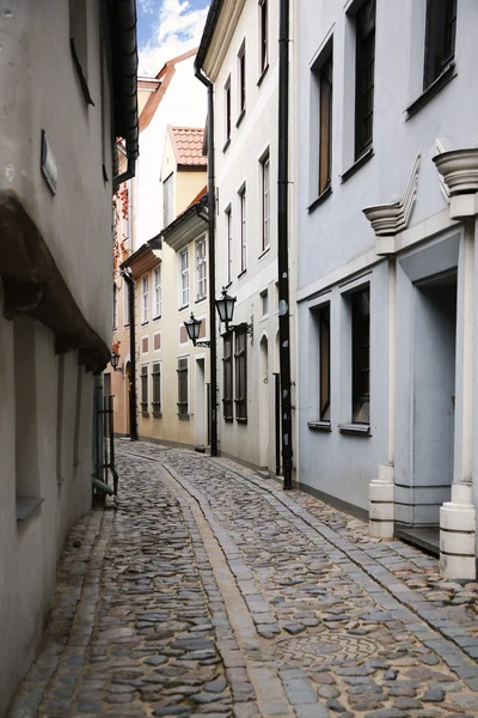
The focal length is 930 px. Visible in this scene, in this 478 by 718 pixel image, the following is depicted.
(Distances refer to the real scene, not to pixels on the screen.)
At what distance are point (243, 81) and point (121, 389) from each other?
18563mm

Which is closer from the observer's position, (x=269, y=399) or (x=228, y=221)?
(x=269, y=399)

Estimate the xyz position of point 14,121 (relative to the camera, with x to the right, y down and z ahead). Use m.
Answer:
(-0.80, -0.84, 3.29)

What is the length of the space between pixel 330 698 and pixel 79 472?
19.5ft

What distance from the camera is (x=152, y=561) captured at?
7.70 metres

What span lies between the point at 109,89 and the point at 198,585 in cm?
598

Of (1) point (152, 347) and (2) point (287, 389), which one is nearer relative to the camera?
(2) point (287, 389)

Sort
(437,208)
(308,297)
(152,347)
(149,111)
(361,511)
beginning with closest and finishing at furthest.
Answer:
(437,208) → (361,511) → (308,297) → (152,347) → (149,111)

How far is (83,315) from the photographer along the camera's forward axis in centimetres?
641

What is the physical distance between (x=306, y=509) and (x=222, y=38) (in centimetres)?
1255

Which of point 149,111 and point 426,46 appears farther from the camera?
point 149,111

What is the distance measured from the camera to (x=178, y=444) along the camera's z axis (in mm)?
26188

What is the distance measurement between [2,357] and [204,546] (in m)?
4.78

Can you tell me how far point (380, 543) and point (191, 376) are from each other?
16648 mm

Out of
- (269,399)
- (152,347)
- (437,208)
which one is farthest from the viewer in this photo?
(152,347)

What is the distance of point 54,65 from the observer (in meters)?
4.45

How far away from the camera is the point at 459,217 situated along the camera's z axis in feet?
21.9

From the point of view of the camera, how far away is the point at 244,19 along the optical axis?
698 inches

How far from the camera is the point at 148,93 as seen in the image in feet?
124

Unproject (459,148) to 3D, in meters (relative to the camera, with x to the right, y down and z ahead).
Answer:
(1.59, -1.51, 6.67)

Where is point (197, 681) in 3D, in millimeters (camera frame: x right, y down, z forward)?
(-204, 1594, 4582)

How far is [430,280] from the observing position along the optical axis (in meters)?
7.84

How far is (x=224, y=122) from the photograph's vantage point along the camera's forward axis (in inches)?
821
